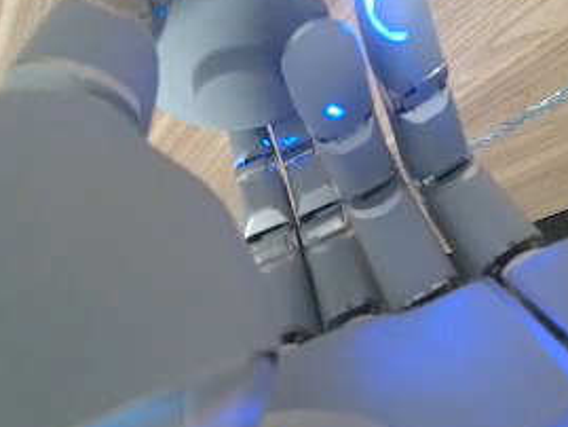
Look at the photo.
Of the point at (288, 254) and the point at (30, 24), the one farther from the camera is the point at (30, 24).
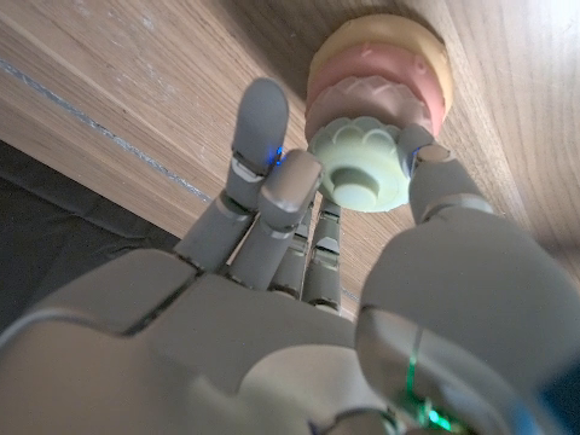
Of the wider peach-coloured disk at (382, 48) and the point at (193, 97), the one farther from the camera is the point at (193, 97).
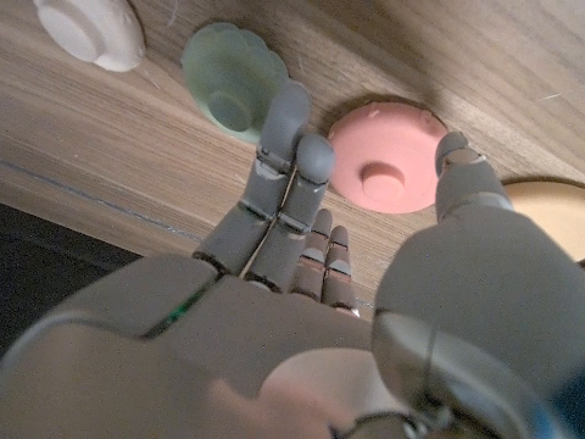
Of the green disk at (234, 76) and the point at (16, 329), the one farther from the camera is the point at (16, 329).
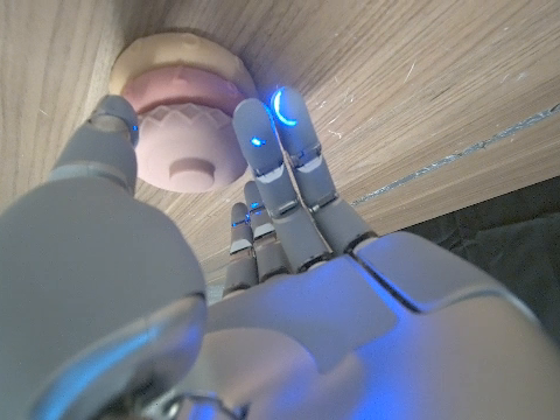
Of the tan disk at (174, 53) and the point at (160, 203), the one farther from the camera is the point at (160, 203).
